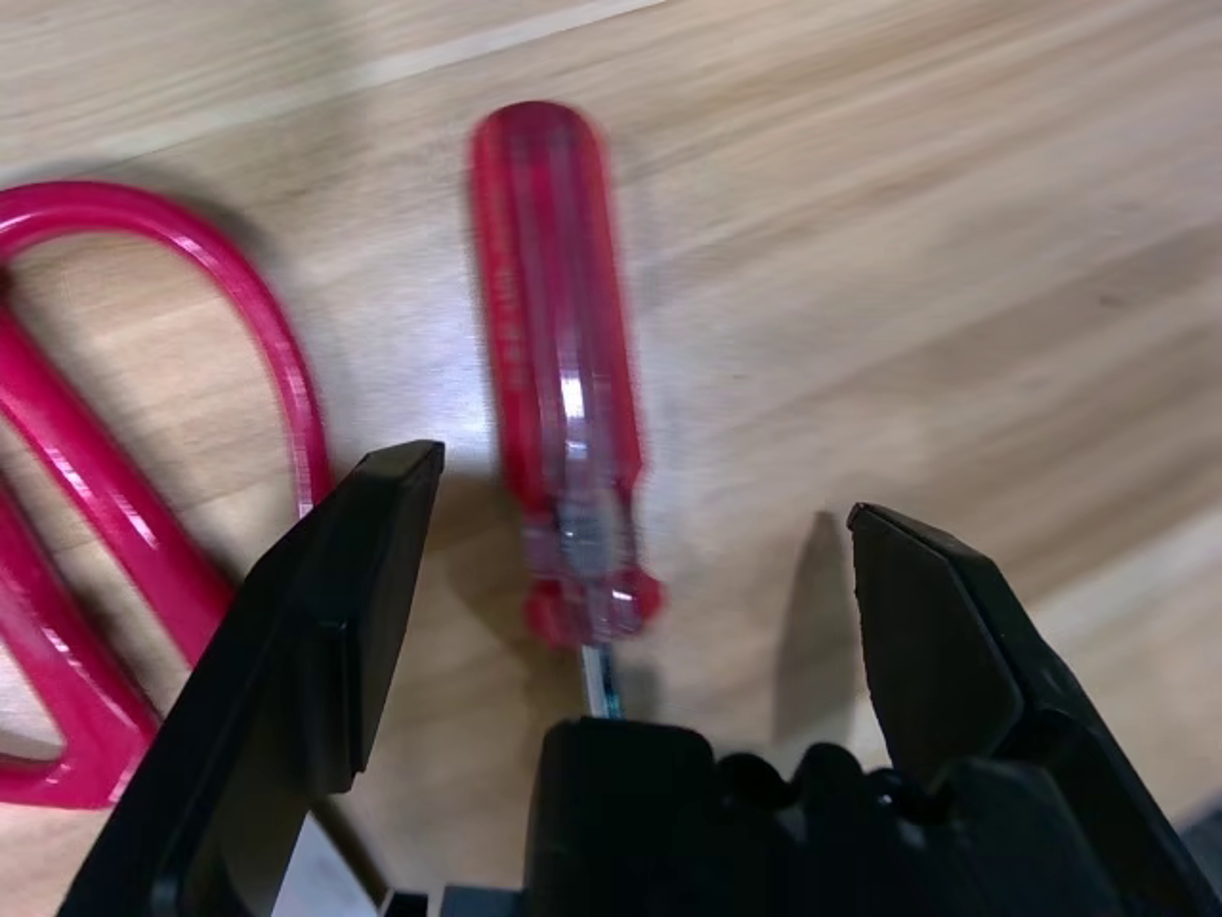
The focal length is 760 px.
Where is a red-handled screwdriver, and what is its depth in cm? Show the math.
Pixel: (560, 421)
Endpoints: (525, 102), (596, 645)
Size in the image = √((596 - 525)² + (645 - 102)²) = 548 px
Physical size ≈ 8.8 cm
Distance from the camera = focal length · physical size / size in the image = 760 · 8.8 / 548 = 12.2 cm
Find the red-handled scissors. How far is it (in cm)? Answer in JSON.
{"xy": [119, 499], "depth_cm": 12.1}
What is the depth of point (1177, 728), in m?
0.148
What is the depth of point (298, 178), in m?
0.136
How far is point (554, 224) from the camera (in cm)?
11.8
